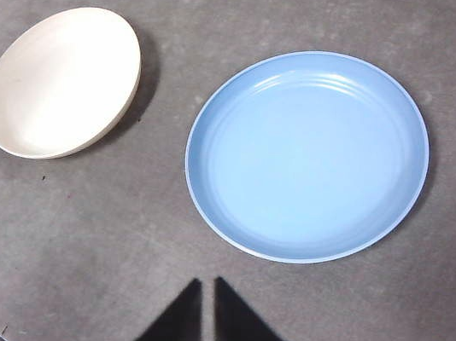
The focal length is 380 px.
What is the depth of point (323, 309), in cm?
30.2
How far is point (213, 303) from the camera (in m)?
0.33
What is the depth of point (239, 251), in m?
0.34
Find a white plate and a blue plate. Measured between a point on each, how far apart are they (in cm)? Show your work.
White plate: pixel (61, 83), depth ~ 46.1 cm
Blue plate: pixel (308, 156), depth ~ 34.4 cm
Gap across the image ~ 28.2 cm
Depth gap = 46.1 - 34.4 = 11.7 cm
Total distance = sqrt(gap across the image**2 + depth gap**2) = sqrt(28.2**2 + 11.7**2) = 30.5 cm
